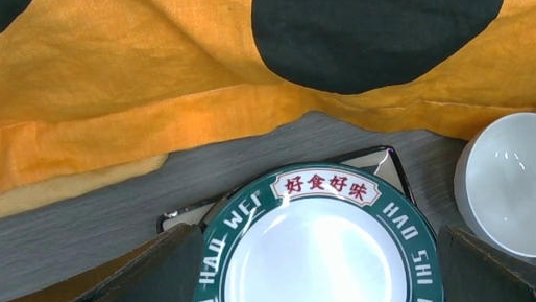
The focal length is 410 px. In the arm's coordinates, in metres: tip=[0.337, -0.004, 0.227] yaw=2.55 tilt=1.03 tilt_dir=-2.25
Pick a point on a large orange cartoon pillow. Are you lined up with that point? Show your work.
Large orange cartoon pillow: at (144, 45)
Going straight down, the gripper lands at: (288, 240)
Gap right in the image ≈ -0.094 m
Gap up in the image ≈ 0.116 m
Image right, in the arm's axes = (cos(yaw), sin(yaw)) = (cos(2.55), sin(2.55)) = (-0.830, 0.558)
Image up, in the arm's axes = (-sin(yaw), cos(yaw)) = (-0.558, -0.830)
Move = gap right * image right + gap up * image up = -0.094 * (-0.830, 0.558) + 0.116 * (-0.558, -0.830) = (0.013, -0.149) m
New position = tip + move = (0.337, -0.004) + (0.013, -0.149) = (0.350, -0.153) m
Length of the move = sqrt(0.013^2 + (-0.149)^2) = 0.150 m
Lined up (within 0.02 m)? 0.150 >= 0.02, so no
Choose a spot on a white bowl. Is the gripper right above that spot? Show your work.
White bowl: at (525, 179)
Going straight down, the gripper lands at: (288, 240)
Gap right in the image ≈ 0.218 m
Gap up in the image ≈ 0.056 m
Image right, in the arm's axes = (cos(yaw), sin(yaw)) = (cos(2.55), sin(2.55)) = (-0.830, 0.558)
Image up, in the arm's axes = (-sin(yaw), cos(yaw)) = (-0.558, -0.830)
Move = gap right * image right + gap up * image up = 0.218 * (-0.830, 0.558) + 0.056 * (-0.558, -0.830) = (-0.212, 0.075) m
New position = tip + move = (0.337, -0.004) + (-0.212, 0.075) = (0.125, 0.071) m
Length of the move = sqrt((-0.212)^2 + 0.075^2) = 0.225 m
Lined up (within 0.02 m)? 0.225 >= 0.02, so no
